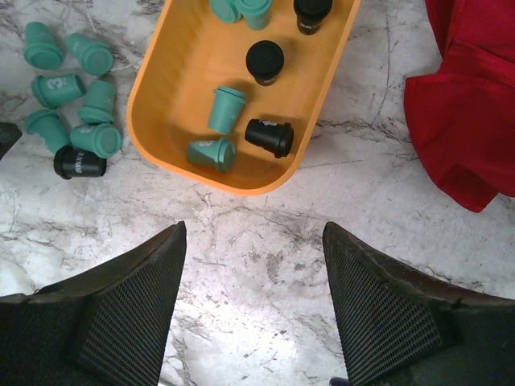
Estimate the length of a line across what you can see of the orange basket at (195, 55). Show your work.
Physical span: about 16.3 cm
Opposite edges: (150, 42), (321, 106)
Span in the image = sqrt((321 - 150)^2 + (106 - 42)^2) = 183 px
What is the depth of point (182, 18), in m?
0.305
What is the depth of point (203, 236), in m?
0.338
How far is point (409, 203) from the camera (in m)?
0.321
